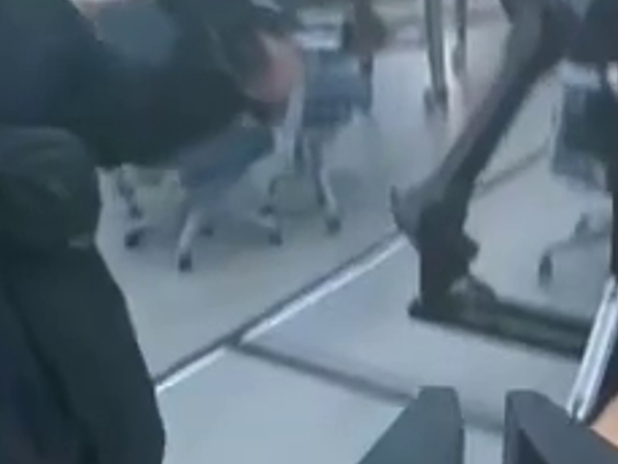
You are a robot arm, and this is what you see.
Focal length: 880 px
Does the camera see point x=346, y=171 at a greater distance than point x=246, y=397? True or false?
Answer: True
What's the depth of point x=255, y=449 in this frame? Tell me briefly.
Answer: Close to 2.3 m.
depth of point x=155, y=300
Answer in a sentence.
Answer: It's roughly 3.1 m from the lens.
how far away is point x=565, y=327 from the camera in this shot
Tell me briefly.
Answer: Roughly 0.9 m from the viewpoint.
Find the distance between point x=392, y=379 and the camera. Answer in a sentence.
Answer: Point x=392, y=379 sits about 2.4 m away.
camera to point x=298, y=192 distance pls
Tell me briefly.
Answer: 3.8 m, roughly.
